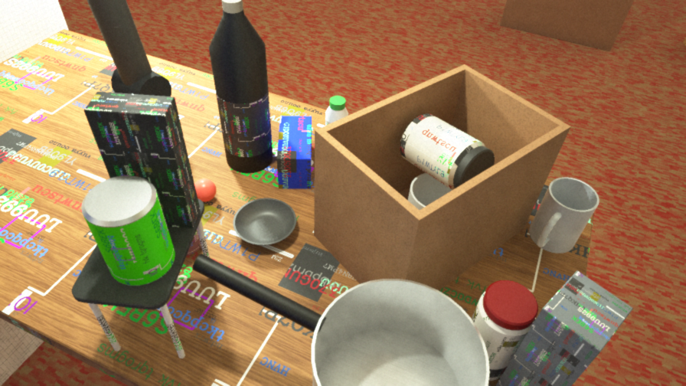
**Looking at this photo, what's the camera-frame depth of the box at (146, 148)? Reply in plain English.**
The box at (146, 148) lies at roughly 21.5 inches from the camera.

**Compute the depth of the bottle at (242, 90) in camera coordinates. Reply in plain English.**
Along the camera's viewing axis, the bottle at (242, 90) is 31.5 inches out.

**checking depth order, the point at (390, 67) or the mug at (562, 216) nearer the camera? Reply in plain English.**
From the camera's viewpoint, the closer of the point at (390, 67) and the mug at (562, 216) is the mug at (562, 216).

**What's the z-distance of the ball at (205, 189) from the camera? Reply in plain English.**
The camera sees the ball at (205, 189) at a depth of 33.3 inches.

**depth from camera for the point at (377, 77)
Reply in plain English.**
The point at (377, 77) is at a depth of 107.3 inches.

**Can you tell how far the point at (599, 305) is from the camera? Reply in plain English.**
The picture puts the point at (599, 305) at a depth of 20.5 inches.

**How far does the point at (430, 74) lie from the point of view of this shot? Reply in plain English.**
The point at (430, 74) has a depth from the camera of 109.1 inches.

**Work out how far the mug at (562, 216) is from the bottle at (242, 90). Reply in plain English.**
A string stretched from the mug at (562, 216) to the bottle at (242, 90) would measure 21.2 inches.

